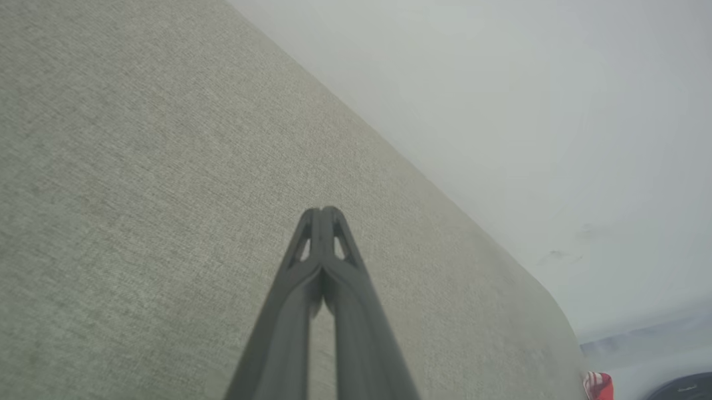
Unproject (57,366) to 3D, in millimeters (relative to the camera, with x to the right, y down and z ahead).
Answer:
(-114, 64, 114)

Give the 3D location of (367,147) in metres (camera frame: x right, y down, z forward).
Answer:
(0.014, -0.064, 0.394)

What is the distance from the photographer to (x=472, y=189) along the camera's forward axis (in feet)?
2.450

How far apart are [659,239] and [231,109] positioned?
1.014 meters

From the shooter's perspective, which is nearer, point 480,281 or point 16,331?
point 16,331

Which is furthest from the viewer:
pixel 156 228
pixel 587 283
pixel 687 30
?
pixel 587 283

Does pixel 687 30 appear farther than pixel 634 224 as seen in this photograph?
No

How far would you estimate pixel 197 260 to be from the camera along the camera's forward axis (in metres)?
0.170

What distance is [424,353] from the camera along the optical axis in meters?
0.261

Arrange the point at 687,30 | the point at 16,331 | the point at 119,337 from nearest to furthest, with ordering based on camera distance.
the point at 16,331 < the point at 119,337 < the point at 687,30

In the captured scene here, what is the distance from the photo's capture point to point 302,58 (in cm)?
57.7

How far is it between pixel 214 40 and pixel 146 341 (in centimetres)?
26.4

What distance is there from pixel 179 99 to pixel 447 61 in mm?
480

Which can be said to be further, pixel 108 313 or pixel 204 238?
pixel 204 238

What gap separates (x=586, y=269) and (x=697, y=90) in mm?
497

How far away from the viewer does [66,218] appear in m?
0.137

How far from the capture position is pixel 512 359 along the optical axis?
36.1 centimetres

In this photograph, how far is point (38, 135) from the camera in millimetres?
144

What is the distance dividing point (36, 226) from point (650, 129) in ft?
2.836

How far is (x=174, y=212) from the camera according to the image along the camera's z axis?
6.84 inches

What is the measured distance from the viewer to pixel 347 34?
0.548 m

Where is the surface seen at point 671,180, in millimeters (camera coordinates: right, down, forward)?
(662, -41, 690)
